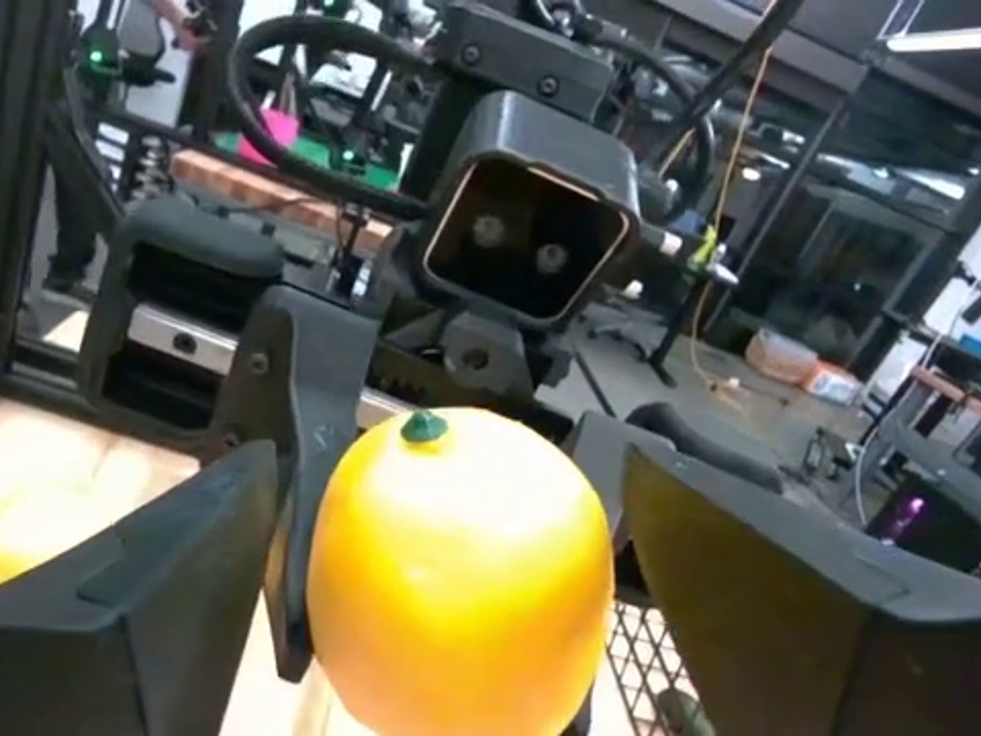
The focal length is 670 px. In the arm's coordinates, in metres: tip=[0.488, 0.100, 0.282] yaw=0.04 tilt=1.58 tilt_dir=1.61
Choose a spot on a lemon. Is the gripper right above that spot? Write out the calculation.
Lemon: pixel (460, 542)
Going straight down, the gripper lands at: (466, 477)
Offset right in the picture ≈ -0.003 m
Offset up in the picture ≈ -0.018 m
Picture right, in the arm's axes = (cos(yaw), sin(yaw)) = (cos(0.04), sin(0.04)) = (0.999, 0.040)
Picture up, in the arm's axes = (-sin(yaw), cos(yaw)) = (-0.040, 0.999)
Move = offset right * picture right + offset up * picture up = -0.003 * (0.999, 0.040) + (-0.018) * (-0.040, 0.999) = (-0.002, -0.018) m
Goal = tip + move = (0.488, 0.100) + (-0.002, -0.018) = (0.486, 0.082) m
Length of the move = sqrt((-0.002)^2 + (-0.018)^2) = 0.018 m
Lined up (within 0.02 m)? 0.018 < 0.02, so yes
